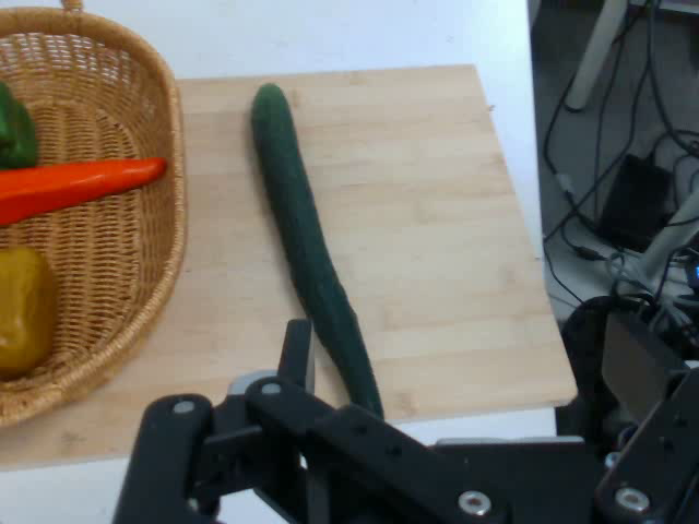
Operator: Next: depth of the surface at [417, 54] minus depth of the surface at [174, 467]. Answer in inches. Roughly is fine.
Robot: 24 inches
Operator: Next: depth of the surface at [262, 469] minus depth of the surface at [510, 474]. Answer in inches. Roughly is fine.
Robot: 1 inch
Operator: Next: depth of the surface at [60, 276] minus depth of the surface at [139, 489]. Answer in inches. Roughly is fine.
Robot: 16 inches
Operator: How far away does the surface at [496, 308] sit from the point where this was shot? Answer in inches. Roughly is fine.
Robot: 21 inches
